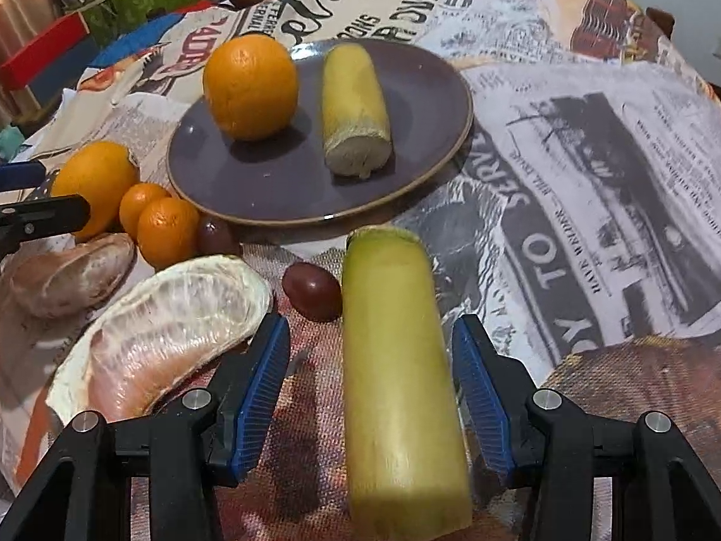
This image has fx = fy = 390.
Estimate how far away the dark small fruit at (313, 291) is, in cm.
16.4
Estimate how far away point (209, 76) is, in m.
0.21
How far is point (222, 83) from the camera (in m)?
0.20
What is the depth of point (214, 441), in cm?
6.4
